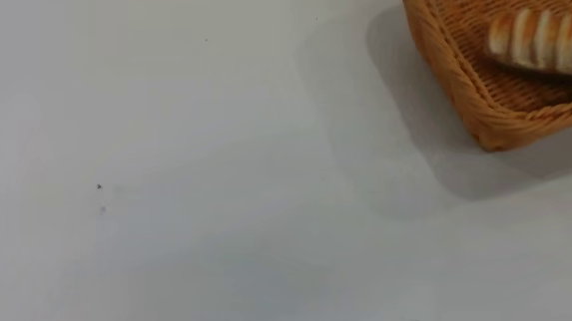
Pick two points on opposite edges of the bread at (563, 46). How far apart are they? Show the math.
Physical size ≈ 4.5 cm
Edge pixels: (561, 74), (566, 13)
Apparent size = √((566 − 561)² + (74 − 13)²) = 61 px
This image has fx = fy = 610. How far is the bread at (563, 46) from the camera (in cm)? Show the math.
Distance from the camera = focal length × physical size / apparent size = 610 × 4.5 / 61 = 45.0 cm
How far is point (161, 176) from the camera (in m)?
0.479
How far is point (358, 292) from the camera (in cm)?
44.2
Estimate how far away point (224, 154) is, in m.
0.488
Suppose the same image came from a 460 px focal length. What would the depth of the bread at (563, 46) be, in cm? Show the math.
Distance from the camera = focal length × physical size / apparent size = 460 × 4.5 / 61 = 33.9 cm
